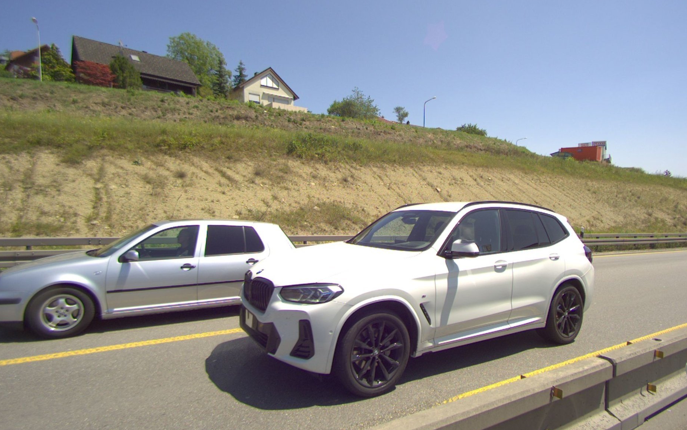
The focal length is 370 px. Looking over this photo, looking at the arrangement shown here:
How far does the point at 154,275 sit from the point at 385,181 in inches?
689

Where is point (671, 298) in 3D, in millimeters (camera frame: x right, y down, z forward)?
(6415, 1556, 7020)

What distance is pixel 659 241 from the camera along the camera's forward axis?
21839 mm

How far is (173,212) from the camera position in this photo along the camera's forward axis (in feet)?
43.1

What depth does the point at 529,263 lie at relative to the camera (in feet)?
13.3

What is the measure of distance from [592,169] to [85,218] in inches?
1904

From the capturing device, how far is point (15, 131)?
45.8 ft

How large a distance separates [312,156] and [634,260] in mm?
15279

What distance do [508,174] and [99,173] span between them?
28037 millimetres

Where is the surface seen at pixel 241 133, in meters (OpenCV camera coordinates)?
(-5.52, -4.24, 19.96)

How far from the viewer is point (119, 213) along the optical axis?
12275 millimetres

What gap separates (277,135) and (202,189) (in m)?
7.18

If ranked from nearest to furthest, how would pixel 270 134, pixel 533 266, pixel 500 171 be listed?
pixel 533 266 < pixel 270 134 < pixel 500 171

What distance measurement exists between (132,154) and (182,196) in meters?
3.27

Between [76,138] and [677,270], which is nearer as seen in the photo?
[677,270]

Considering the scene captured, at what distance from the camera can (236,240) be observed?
5.90 meters

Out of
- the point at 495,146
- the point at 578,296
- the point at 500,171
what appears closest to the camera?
the point at 578,296

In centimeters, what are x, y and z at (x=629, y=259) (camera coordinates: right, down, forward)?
(1102, 164, 1386)

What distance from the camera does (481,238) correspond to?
398cm

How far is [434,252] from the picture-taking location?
12.4 ft

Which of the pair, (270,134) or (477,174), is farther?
(477,174)

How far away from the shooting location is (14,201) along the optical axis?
11.4 m

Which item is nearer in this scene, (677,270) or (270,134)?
(677,270)
